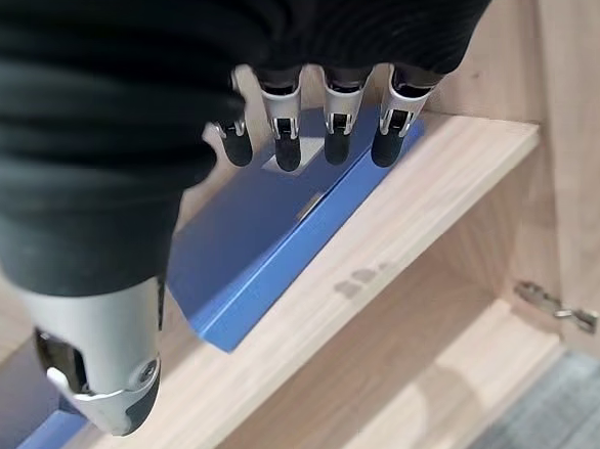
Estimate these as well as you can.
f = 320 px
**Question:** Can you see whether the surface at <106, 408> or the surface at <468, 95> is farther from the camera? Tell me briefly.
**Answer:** Farther: the surface at <468, 95>

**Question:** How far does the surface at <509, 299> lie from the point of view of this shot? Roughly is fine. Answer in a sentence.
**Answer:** It's 0.52 metres away.

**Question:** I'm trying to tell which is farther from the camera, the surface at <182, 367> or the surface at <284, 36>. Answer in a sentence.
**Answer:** The surface at <182, 367> is farther.

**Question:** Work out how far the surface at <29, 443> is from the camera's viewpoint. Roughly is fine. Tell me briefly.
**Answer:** 0.30 metres.

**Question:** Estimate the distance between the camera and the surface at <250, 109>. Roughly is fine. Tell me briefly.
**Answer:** Looks like 0.49 metres.

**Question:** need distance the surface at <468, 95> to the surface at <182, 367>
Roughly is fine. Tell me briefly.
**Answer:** 0.38 metres or so.

